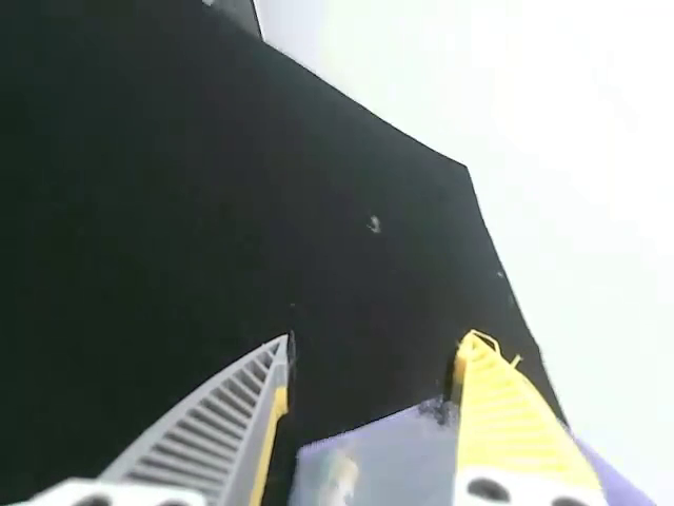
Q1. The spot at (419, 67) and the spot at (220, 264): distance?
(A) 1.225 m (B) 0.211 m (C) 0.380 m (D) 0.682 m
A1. (D)

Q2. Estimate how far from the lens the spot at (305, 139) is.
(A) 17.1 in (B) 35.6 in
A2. (A)

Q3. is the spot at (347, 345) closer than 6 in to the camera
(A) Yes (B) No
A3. (B)

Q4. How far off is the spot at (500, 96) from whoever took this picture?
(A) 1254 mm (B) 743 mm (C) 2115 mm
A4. (B)

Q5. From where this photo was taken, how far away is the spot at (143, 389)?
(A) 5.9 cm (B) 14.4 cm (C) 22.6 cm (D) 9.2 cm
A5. (C)

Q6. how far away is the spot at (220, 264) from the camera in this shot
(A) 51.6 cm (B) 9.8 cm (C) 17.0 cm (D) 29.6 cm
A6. (D)

